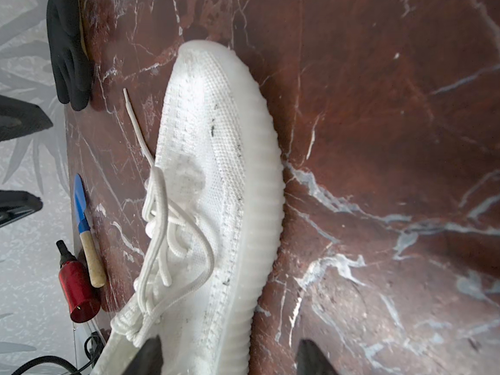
Q: Along the gripper's forward direction, how far do the fingertips have left to the shoe at (214, 199) (centimetres)? Digits only.
A: 7.5
Q: wrist cam: the shoe at (214, 199) above or below the jaws' center line, how far
(Unit: centimetres) Digits only. Use signs: + is up.
A: 1.0
